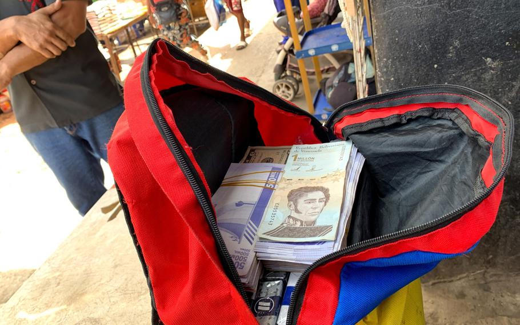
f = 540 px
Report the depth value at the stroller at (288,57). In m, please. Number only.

4.06

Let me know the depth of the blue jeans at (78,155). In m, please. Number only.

2.21

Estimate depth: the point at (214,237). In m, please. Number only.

1.18

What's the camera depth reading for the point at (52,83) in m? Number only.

2.01

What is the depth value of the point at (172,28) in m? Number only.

5.12

